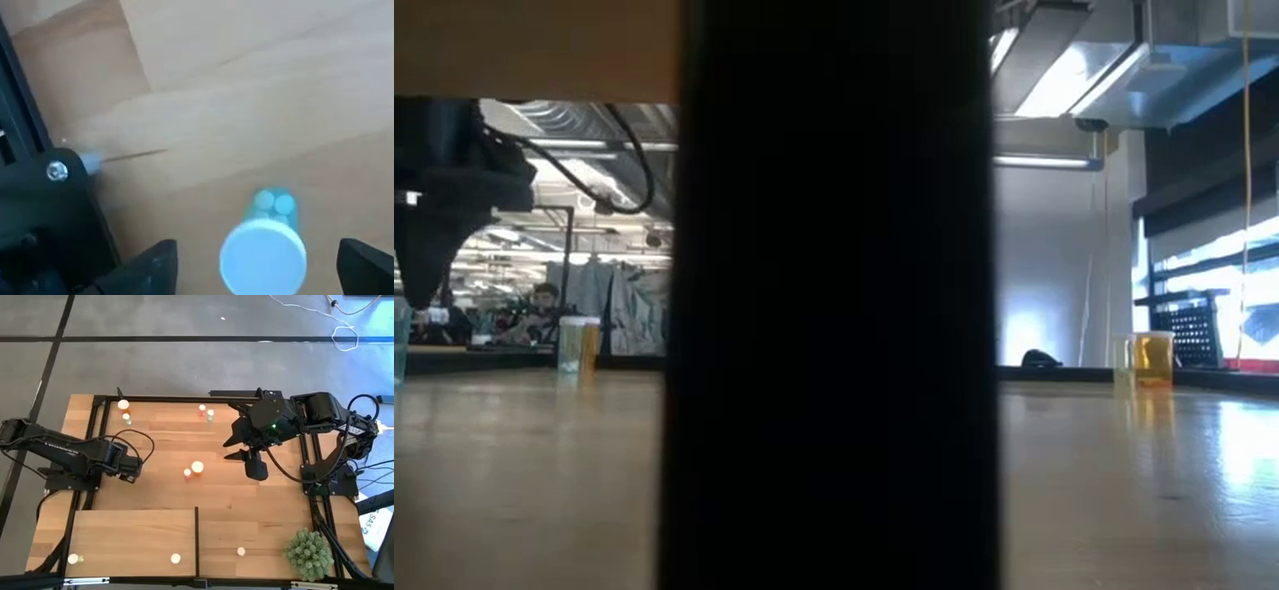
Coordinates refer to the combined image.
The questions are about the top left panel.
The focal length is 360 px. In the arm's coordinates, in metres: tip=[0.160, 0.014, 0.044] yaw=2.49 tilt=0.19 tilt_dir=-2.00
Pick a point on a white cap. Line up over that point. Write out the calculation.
White cap: at (263, 259)
Where the gripper would land: (254, 257)
Error right in the picture ≈ 0.003 m
Error up in the picture ≈ 0.000 m
Picture right, in the arm's axes = (cos(yaw), sin(yaw)) = (cos(2.49), sin(2.49)) = (-0.795, 0.606)
Picture up, in the arm's axes = (-sin(yaw), cos(yaw)) = (-0.606, -0.795)
Move = error right × picture right + error up × picture up = 0.003 × (-0.795, 0.606) + 0.000 × (-0.606, -0.795) = (-0.002, 0.002) m
Goal = tip + move = (0.160, 0.014) + (-0.002, 0.002) = (0.158, 0.016) m
Distance to move = √((-0.002)² + 0.002²) = 0.003 m
Lined up before the move (within 0.02 m)? 0.003 < 0.02, so yes
